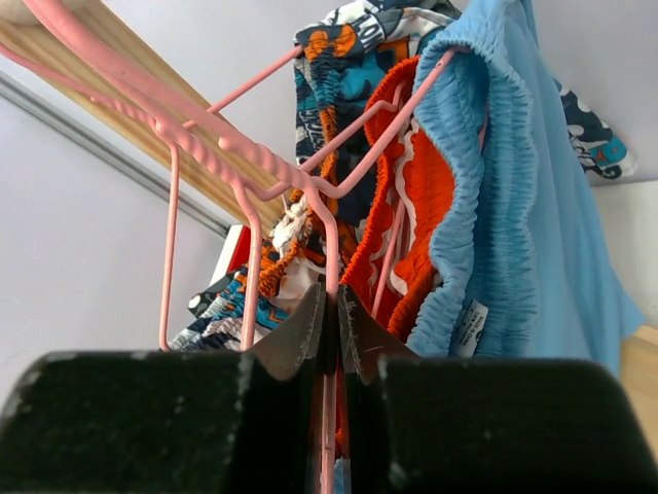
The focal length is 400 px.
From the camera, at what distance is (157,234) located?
0.899m

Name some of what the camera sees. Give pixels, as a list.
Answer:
- pink hanger (247, 169)
- light blue shorts (514, 205)

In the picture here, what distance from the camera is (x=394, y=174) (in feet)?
0.724

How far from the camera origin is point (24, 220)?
69.4 centimetres

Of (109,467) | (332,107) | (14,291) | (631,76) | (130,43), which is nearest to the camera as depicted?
(109,467)

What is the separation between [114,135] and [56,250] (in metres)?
0.239

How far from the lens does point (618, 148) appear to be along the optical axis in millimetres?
465

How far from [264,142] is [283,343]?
61.6 cm

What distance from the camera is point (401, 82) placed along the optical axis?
23.4 cm

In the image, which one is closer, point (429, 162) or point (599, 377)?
point (599, 377)

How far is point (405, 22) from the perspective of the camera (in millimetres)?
261

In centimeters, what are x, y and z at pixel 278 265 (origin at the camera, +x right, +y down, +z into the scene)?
(-3.7, 1.0, 27.6)

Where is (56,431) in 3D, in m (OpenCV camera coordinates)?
(-0.022, 0.014, 0.031)

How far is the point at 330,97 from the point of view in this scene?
0.262 m

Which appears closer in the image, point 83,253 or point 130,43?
point 130,43

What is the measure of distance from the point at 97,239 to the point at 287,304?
664mm

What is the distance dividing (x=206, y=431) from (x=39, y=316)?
85.4 cm

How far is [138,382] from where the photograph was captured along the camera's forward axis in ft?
0.108
